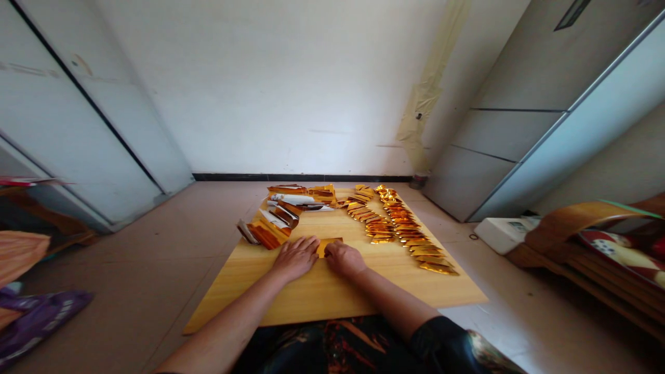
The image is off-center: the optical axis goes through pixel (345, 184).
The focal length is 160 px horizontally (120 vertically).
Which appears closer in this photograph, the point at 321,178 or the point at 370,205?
the point at 370,205

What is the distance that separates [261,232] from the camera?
1.551ft

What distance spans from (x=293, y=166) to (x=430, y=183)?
147.6cm

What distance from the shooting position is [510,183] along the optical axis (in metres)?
1.114

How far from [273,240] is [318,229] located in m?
0.148

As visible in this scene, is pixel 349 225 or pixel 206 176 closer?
pixel 349 225

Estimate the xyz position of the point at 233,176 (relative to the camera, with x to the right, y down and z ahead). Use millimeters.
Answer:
(-1176, -112, 1720)

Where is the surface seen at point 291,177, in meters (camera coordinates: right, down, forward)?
(-0.595, -0.108, 1.824)

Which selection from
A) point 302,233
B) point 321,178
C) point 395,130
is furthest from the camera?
point 321,178

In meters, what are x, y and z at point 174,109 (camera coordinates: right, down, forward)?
(-1.342, -0.781, 1.282)

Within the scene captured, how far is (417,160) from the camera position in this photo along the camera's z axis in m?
1.814

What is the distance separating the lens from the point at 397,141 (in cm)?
169.8

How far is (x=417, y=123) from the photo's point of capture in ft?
5.115

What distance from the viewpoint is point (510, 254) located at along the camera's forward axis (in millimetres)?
1070

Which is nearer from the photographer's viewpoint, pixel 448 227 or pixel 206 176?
pixel 448 227

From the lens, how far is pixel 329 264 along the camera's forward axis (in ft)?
1.279

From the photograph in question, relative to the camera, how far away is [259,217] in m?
0.534

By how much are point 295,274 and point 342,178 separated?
1.643 metres

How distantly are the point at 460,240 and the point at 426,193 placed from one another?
70.9cm

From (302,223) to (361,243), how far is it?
0.220 metres

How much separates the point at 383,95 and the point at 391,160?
0.813 metres

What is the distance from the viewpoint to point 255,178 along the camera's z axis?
5.764 ft

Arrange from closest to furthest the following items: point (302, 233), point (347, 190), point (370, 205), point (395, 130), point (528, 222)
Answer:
1. point (302, 233)
2. point (370, 205)
3. point (347, 190)
4. point (528, 222)
5. point (395, 130)
